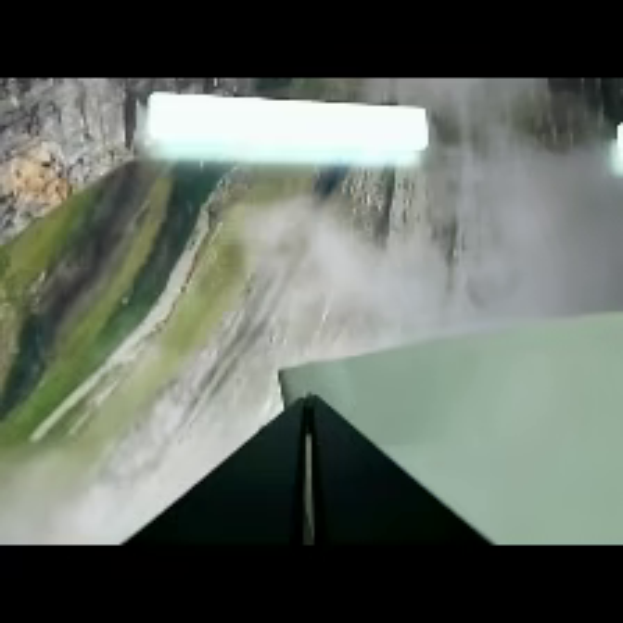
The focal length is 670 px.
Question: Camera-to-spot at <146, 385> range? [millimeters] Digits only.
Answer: 372

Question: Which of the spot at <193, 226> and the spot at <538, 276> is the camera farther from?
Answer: spot at <538, 276>

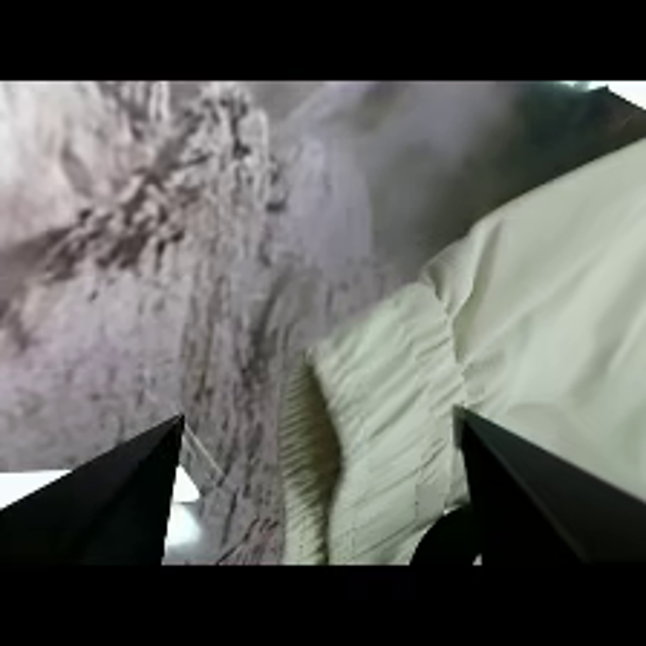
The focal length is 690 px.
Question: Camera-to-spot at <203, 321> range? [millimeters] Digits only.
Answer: 202

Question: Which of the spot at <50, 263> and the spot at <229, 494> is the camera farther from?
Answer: spot at <229, 494>

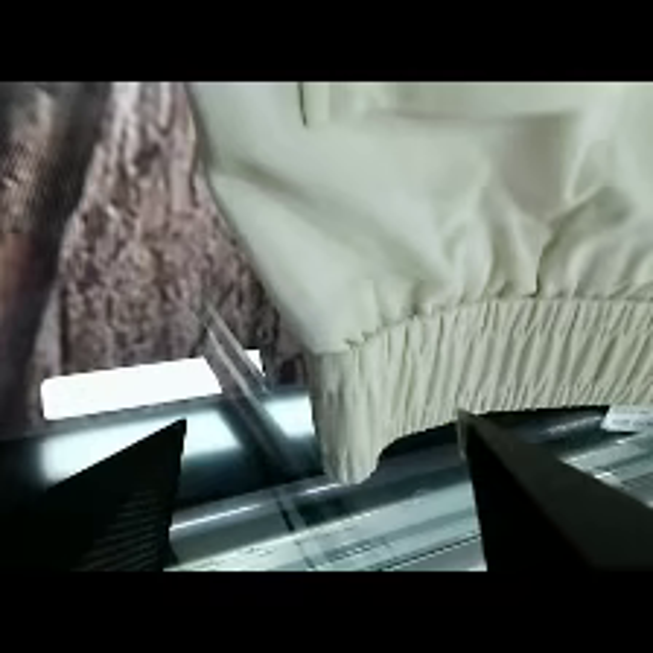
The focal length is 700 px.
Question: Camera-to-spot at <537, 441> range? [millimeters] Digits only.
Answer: 330

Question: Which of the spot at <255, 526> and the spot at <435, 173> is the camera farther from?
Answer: spot at <255, 526>

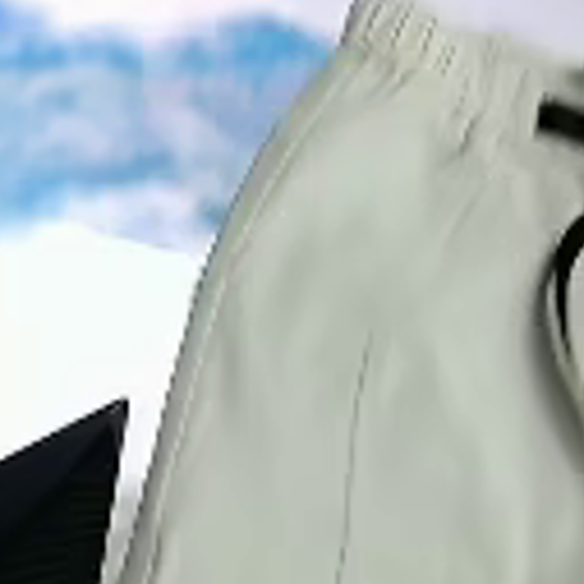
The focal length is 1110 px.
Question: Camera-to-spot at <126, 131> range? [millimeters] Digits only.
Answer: 496

